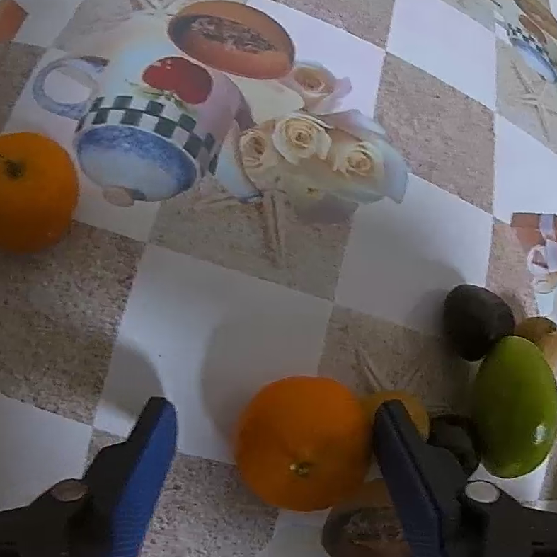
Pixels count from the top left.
Input: Moving the green mango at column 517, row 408 which way, left or right, would make it more off-centre in the picture?
Output: Right
Input: A vertical partition drawn in the image halfway between the small tan round fruit at column 540, row 331 and the large orange at column 304, row 437 splits the picture in two. Which part holds the small tan round fruit at column 540, row 331: right or left?
Output: Right
Input: Which side edge of the image does the large orange at column 304, row 437 manage to be nearer to than the green mango, right or left?
Output: Left
Input: If the photo is cropped starting at the upper edge, would the small tan round fruit at column 540, row 331 be removed before the large orange at column 304, row 437?
Output: Yes
Input: For a loop over y counting down from height-1 in top-left-origin pixel coordinates, which is reached first, the large orange at column 304, row 437 or the small tan round fruit at column 540, row 331?
Output: The large orange
